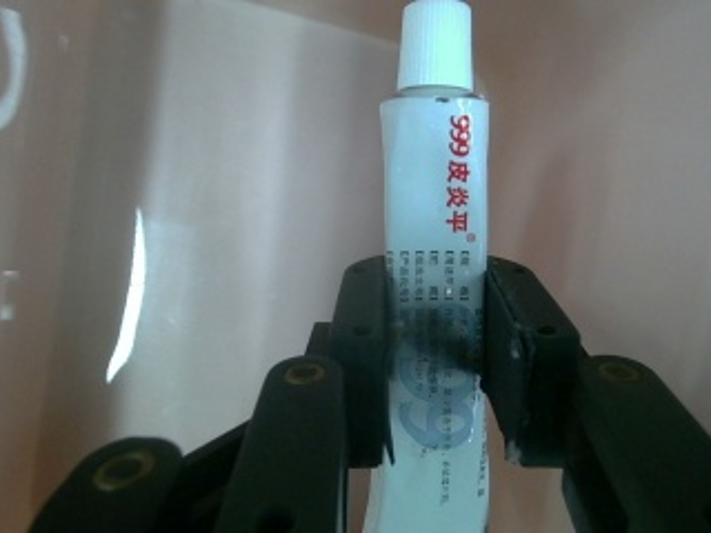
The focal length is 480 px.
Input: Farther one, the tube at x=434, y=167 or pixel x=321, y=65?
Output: Pixel x=321, y=65, I'd say.
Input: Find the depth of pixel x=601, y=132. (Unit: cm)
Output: Close to 12.6 cm.
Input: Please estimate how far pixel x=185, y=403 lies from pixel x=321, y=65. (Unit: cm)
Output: Straight line: 13.5 cm.
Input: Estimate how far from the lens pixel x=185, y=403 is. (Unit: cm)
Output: About 18.4 cm.
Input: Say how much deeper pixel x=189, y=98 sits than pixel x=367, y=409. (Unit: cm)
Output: I'd say 9.5 cm.
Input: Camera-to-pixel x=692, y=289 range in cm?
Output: Roughly 8.9 cm.
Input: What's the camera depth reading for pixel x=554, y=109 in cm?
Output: Approximately 15.0 cm.
